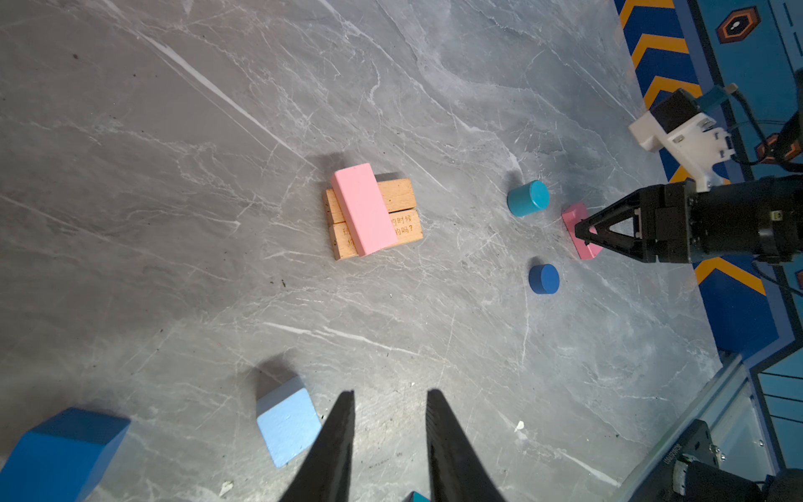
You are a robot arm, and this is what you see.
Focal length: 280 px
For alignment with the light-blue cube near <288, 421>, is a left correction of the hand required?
yep
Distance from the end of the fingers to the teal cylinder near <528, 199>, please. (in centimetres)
Approximately 25.8 centimetres.
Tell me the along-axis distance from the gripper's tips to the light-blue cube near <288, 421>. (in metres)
Estimated 0.043 metres.
